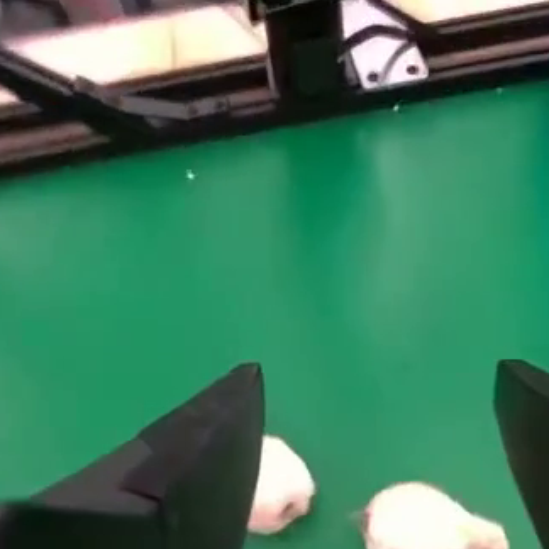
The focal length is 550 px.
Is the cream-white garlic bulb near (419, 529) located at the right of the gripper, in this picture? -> Yep.
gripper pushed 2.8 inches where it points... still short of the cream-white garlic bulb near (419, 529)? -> Yep.
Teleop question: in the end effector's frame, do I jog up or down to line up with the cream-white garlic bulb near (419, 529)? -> Down.
